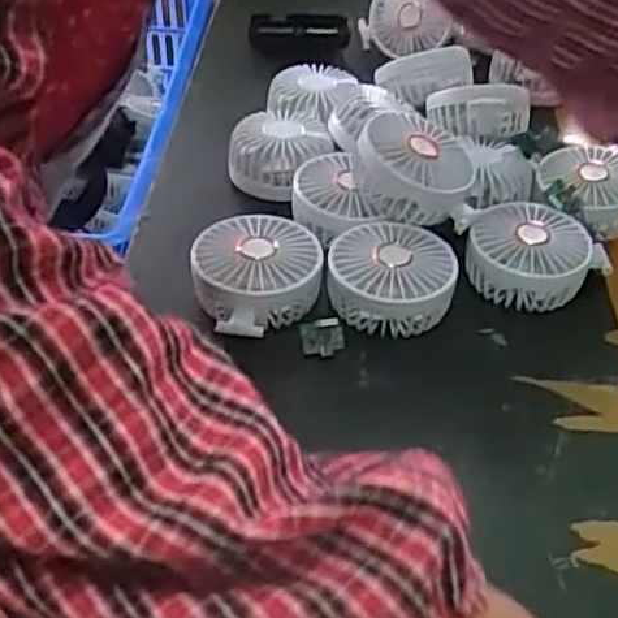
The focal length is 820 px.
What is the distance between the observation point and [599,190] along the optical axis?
0.630 m

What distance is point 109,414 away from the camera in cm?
21.0

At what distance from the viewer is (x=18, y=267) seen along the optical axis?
0.687 feet

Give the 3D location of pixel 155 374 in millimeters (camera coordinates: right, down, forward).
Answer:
(-41, 17, 220)

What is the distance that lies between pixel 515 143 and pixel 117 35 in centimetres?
41.2

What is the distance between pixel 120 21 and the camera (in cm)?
32.5

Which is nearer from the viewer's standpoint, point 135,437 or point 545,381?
point 135,437

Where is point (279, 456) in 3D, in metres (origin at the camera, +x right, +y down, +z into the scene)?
(-0.008, 0.040, 0.225)

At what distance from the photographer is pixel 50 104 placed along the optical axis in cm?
32.2

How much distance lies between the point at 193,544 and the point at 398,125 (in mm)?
460

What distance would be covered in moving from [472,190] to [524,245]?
7.5 centimetres

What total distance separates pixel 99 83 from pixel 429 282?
0.272 metres

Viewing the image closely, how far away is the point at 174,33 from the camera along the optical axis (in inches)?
50.12

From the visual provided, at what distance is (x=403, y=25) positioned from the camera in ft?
2.897

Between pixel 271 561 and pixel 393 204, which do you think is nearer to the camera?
pixel 271 561

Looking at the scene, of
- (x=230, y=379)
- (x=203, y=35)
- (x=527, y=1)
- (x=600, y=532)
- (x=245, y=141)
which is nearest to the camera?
(x=230, y=379)

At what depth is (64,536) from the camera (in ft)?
0.647

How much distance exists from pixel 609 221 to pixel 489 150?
0.369 ft

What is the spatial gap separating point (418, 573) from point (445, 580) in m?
0.018

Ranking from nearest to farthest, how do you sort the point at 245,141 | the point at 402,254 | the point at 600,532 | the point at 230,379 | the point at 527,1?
the point at 230,379 < the point at 600,532 < the point at 527,1 < the point at 402,254 < the point at 245,141

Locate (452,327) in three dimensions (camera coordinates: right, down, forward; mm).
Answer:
(102, 13, 575)

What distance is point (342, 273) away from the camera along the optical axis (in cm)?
56.1
